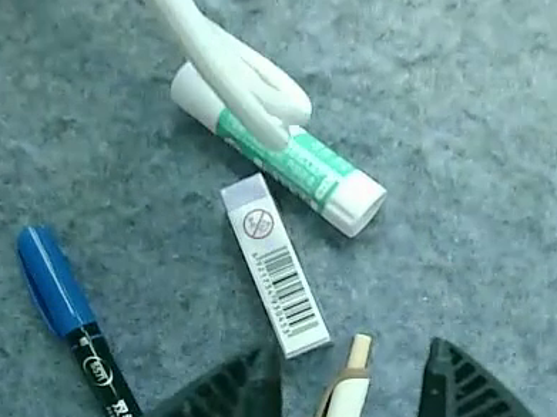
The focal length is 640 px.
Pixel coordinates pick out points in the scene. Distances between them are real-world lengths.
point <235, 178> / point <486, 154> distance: 8.8 centimetres
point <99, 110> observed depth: 24.4 centimetres
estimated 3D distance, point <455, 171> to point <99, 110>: 13.1 centimetres
